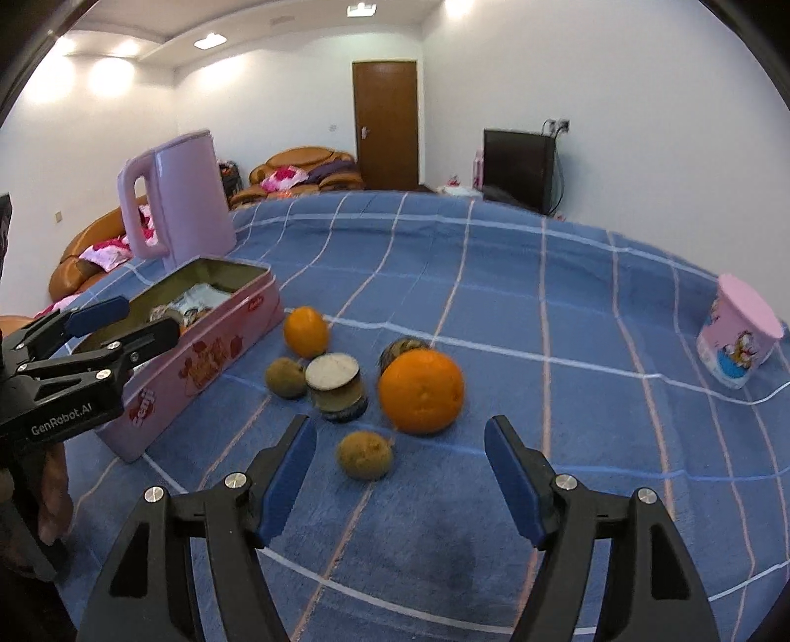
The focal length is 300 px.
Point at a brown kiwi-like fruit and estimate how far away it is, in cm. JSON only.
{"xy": [363, 456], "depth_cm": 13.7}
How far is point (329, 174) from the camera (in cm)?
300.4
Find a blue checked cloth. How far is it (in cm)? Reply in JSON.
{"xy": [572, 328], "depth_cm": 23.9}
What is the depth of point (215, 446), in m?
0.16
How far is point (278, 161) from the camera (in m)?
3.09
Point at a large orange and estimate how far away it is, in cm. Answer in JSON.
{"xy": [420, 388], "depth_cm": 15.0}
